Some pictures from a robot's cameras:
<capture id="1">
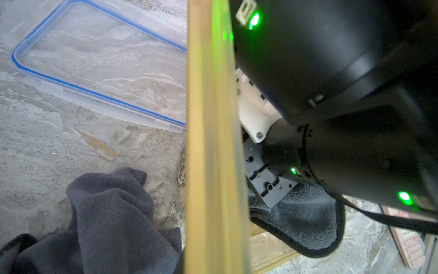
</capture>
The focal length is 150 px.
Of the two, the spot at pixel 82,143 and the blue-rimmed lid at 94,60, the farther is the blue-rimmed lid at 94,60.
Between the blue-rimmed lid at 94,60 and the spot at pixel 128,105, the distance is eight centimetres.
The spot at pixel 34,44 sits nineteen centimetres from the camera.
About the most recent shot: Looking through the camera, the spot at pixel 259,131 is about thirteen centimetres away.
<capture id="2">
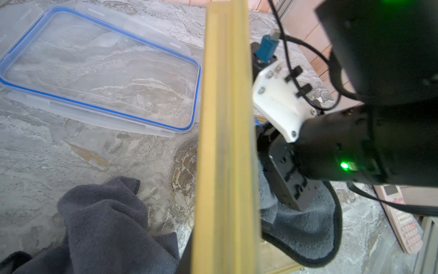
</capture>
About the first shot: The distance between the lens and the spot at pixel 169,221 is eighteen centimetres.
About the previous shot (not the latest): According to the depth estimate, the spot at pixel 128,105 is twenty-one centimetres from the camera.
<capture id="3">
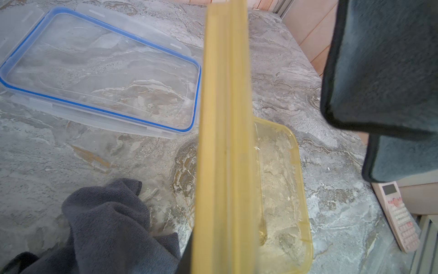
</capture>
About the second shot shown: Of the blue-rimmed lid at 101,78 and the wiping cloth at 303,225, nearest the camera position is the wiping cloth.
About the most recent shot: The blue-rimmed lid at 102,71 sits twenty-three centimetres from the camera.
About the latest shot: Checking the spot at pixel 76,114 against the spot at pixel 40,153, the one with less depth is the spot at pixel 40,153.
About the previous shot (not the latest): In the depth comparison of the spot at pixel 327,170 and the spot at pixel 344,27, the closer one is the spot at pixel 344,27.
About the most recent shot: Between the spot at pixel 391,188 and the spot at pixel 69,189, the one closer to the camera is the spot at pixel 69,189.
